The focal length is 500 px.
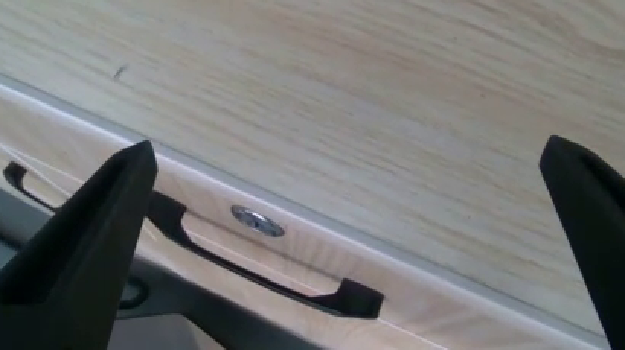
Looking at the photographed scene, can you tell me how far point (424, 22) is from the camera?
19.9 centimetres

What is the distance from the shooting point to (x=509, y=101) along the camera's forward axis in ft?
0.624

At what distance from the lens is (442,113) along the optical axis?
18.7 centimetres

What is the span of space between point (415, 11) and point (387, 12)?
0.011 meters

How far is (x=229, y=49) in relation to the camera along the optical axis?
0.191 metres

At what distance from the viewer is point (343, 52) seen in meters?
0.192

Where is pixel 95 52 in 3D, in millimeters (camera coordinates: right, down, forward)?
(-82, -47, 189)

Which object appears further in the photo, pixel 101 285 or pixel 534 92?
pixel 534 92

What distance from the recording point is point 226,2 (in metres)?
0.199

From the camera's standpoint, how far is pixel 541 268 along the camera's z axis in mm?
171

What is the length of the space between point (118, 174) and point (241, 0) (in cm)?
11.7

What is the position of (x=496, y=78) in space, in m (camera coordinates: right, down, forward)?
(0.071, -0.038, 0.193)

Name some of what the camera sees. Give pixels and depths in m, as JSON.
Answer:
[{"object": "drawer handle", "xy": [357, 300], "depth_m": 0.238}]

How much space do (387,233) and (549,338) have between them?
7.2 cm

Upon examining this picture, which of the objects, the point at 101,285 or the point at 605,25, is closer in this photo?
the point at 101,285

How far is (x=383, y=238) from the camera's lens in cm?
17.4

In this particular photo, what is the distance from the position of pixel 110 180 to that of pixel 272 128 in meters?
0.083
